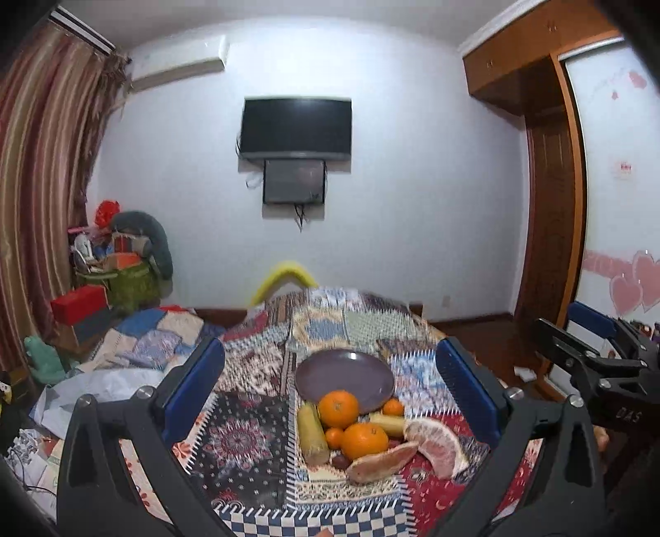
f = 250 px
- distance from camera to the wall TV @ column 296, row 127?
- About 1.45m.
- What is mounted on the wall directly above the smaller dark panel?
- A flat-screen TV
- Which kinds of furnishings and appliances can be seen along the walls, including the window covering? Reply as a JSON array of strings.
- ["air conditioner", "television", "curtain", "wooden cabinet"]
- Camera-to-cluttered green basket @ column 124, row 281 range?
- About 1.15m.
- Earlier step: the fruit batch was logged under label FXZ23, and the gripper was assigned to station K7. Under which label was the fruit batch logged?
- FXZ23
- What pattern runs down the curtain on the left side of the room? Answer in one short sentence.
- The curtain has vertical stripes.
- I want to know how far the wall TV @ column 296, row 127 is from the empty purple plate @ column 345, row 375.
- About 1.49m.
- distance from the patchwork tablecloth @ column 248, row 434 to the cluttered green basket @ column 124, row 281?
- About 1.42m.
